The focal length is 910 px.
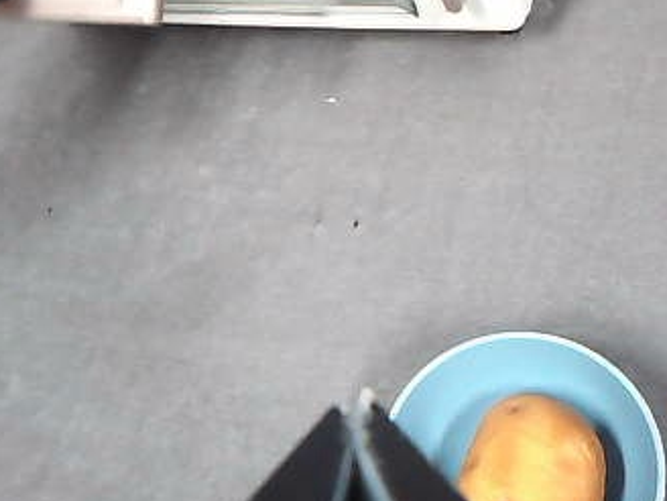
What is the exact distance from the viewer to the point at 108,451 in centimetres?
50.8

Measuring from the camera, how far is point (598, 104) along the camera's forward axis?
521 millimetres

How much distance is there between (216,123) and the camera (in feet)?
1.98

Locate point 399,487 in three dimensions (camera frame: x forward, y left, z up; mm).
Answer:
(102, -7, -26)

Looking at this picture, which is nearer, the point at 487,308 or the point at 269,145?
the point at 487,308

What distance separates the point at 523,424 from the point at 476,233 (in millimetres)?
142

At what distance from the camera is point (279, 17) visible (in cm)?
58.8

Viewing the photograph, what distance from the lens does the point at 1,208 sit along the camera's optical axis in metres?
0.62

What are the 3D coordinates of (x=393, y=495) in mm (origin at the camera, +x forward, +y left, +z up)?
(100, -7, -27)

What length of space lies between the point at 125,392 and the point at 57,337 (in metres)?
0.07

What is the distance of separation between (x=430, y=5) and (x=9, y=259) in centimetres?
31.1

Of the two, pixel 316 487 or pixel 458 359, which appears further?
pixel 458 359

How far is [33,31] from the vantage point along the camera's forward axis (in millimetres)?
706

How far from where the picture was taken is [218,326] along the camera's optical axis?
526mm

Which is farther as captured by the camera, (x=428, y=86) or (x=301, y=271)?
(x=428, y=86)

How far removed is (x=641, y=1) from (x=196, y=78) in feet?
0.96

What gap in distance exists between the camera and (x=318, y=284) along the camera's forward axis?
52.0cm

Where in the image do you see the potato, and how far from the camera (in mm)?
(533, 477), 374 mm
